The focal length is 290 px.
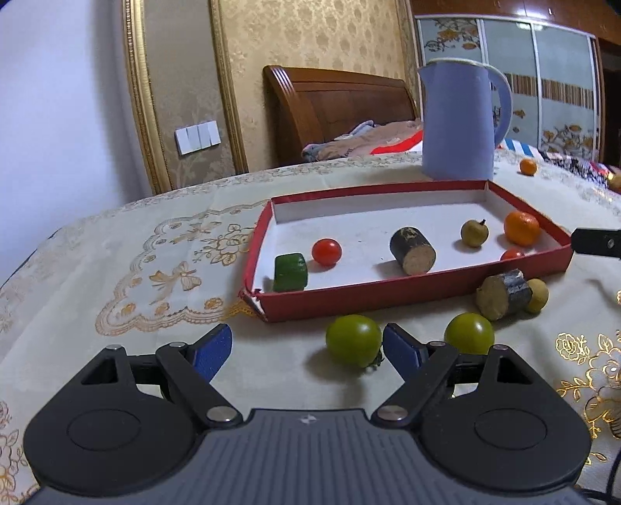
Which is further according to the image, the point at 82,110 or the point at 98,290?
the point at 82,110

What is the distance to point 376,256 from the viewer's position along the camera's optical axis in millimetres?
285

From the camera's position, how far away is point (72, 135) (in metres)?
0.613

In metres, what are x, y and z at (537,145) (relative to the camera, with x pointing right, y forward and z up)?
(2.719, 2.435, 1.332)

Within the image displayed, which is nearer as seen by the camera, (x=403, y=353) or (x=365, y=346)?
(x=403, y=353)

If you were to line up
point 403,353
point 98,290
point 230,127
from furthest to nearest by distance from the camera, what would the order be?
point 230,127, point 98,290, point 403,353

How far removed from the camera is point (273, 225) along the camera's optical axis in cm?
35.8

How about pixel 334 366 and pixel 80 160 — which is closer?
pixel 334 366

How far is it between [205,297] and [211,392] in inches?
8.03

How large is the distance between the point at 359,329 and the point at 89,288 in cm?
33.6

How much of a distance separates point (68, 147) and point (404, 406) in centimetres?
100.7

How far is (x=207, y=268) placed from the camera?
0.995 feet

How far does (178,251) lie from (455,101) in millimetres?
504

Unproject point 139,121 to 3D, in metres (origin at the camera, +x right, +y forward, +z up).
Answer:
(-0.520, 0.715, 0.423)

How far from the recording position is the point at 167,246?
1.216 ft

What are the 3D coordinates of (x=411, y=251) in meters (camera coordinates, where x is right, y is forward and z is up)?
(0.087, 0.234, 0.006)

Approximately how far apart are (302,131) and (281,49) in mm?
474

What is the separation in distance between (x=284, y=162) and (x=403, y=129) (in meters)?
0.819

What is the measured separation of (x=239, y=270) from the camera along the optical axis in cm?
29.3

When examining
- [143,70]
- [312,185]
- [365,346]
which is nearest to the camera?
[365,346]

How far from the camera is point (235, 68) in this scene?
3.231 ft

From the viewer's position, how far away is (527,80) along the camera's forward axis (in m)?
2.130

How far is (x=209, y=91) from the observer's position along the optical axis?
89.3cm
